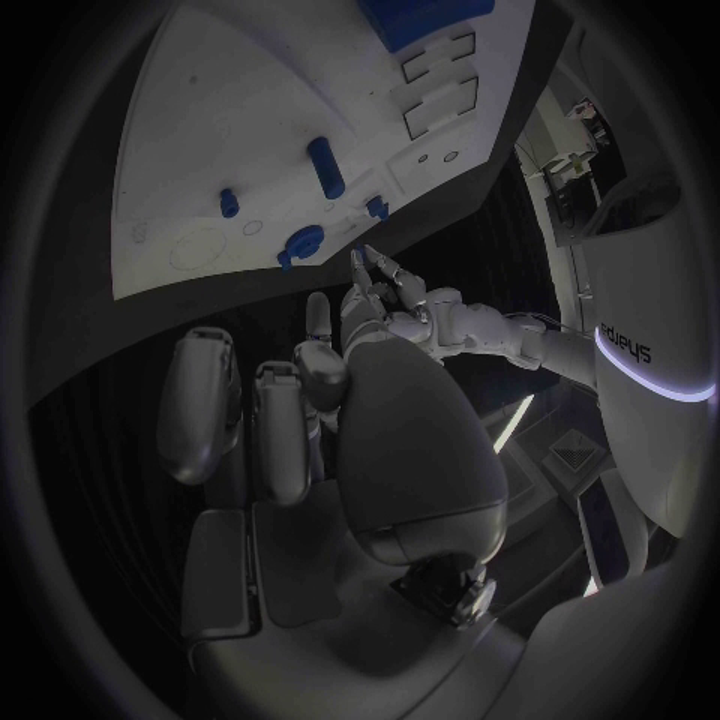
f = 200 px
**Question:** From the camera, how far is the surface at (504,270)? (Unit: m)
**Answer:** 1.148 m

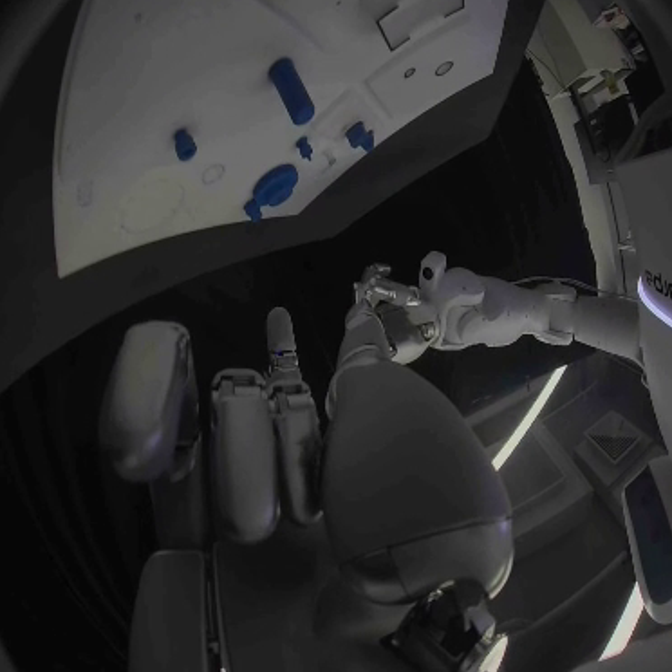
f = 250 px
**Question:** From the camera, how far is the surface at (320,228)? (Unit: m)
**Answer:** 0.647 m

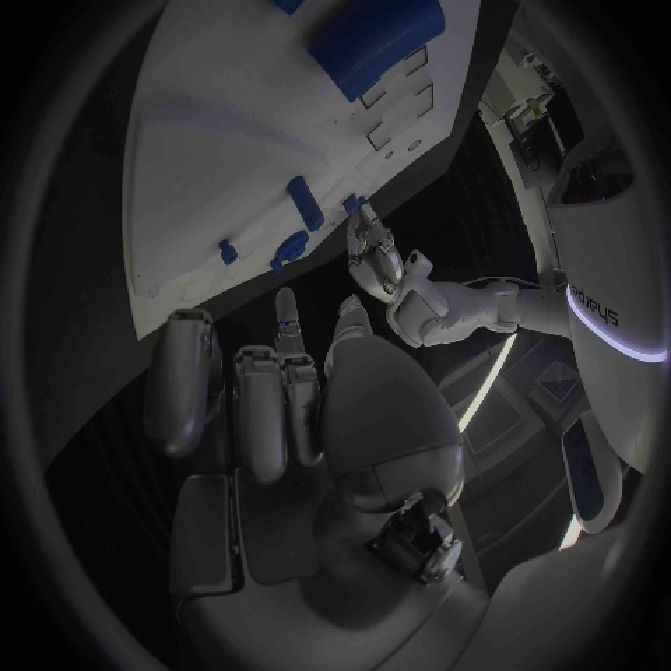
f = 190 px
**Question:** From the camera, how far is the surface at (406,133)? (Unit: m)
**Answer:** 0.160 m

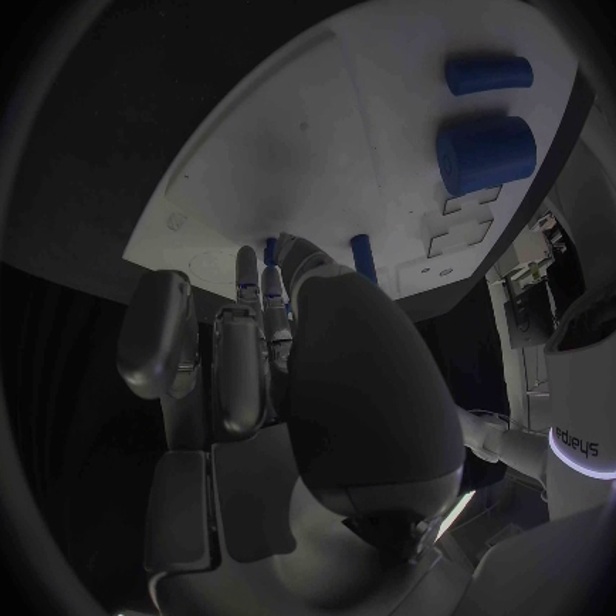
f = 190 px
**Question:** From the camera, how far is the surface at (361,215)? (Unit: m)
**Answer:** 0.126 m

